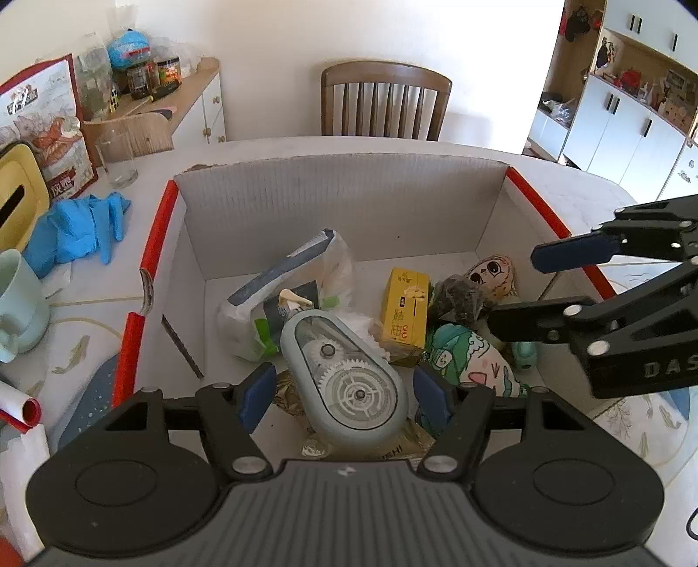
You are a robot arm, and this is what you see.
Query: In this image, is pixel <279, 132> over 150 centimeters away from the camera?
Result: no
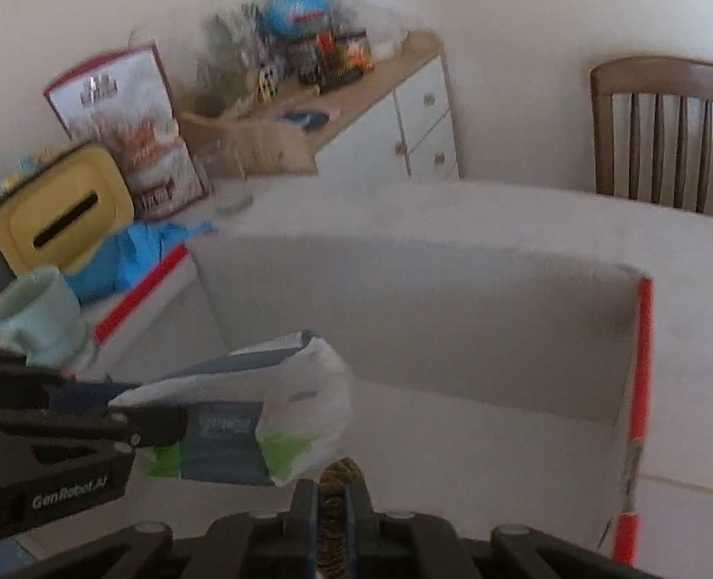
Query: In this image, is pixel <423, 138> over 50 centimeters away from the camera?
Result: yes
